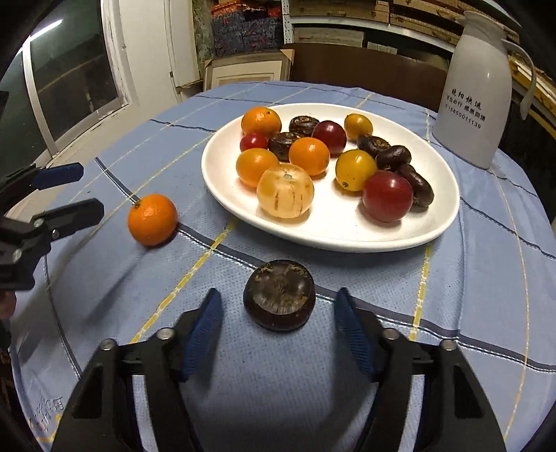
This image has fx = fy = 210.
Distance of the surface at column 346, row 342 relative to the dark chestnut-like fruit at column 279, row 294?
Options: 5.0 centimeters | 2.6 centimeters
5.0 centimeters

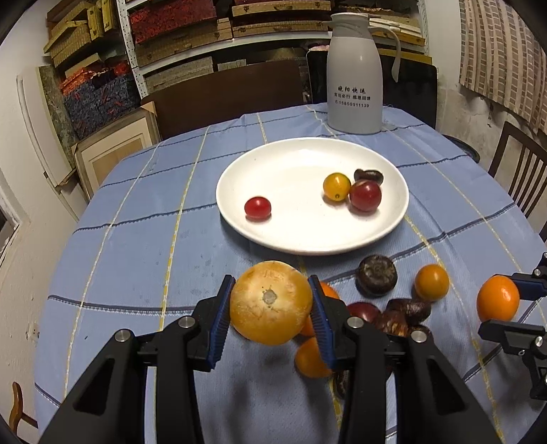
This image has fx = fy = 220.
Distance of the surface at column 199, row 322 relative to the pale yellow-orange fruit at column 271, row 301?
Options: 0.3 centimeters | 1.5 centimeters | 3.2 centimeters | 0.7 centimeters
3.2 centimeters

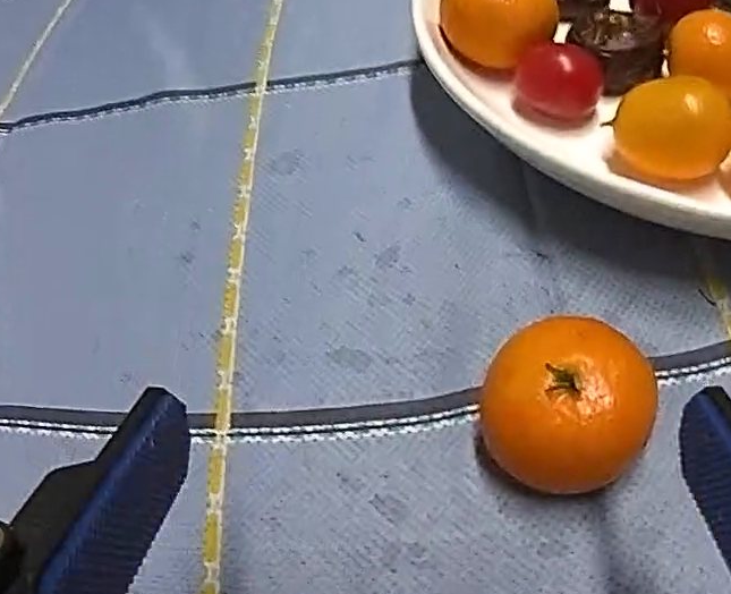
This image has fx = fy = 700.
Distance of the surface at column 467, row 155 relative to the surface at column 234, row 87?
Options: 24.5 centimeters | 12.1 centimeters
12.1 centimeters

